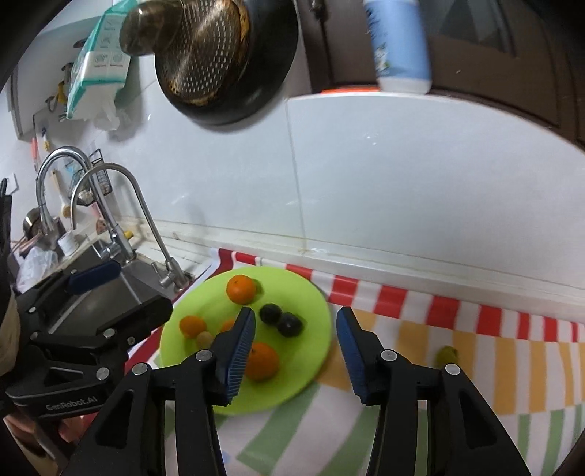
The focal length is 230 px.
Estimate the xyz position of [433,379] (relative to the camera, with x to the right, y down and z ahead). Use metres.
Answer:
(0.051, 0.047, 0.062)

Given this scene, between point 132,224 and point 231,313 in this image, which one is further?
point 132,224

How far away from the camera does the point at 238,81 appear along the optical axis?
0.577 feet

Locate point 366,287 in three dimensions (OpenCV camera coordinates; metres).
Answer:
(0.091, 0.047, 0.280)

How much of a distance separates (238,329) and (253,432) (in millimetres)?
152

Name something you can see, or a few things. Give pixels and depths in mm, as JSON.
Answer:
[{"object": "orange", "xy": [240, 289], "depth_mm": 287}, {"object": "lime green plate", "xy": [296, 388], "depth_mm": 183}, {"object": "small green fruit", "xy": [447, 354], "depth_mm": 175}, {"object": "striped cloth", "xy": [475, 352], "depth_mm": 183}]

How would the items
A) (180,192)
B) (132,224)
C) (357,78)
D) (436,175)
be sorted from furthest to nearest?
(132,224) > (180,192) > (357,78) > (436,175)

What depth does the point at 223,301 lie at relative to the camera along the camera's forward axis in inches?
12.08

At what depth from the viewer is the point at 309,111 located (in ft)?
0.670

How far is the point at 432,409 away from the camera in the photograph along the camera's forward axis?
0.179 ft

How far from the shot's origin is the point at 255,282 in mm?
322

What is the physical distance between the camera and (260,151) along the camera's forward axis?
259 mm

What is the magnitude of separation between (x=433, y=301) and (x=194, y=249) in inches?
16.90

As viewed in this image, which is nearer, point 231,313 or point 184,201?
point 231,313

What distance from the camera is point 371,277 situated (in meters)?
0.279

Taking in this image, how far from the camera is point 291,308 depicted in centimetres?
27.9

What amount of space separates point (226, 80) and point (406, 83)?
7.09 inches

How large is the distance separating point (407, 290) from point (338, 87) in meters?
0.274
